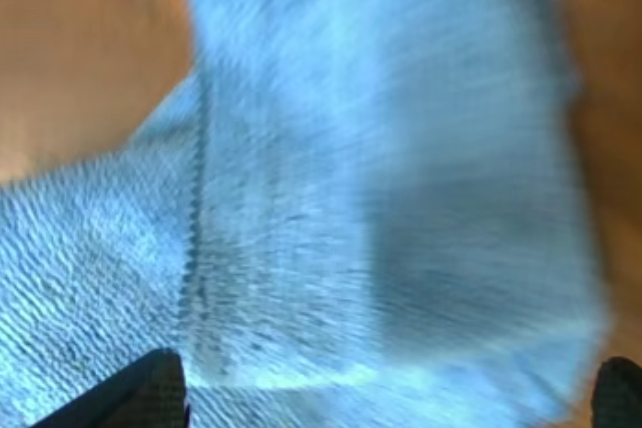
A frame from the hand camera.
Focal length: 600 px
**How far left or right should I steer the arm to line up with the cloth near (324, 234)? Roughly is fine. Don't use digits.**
Twenty millimetres to the left

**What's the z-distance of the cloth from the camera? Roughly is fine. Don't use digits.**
One hundred ninety-two millimetres

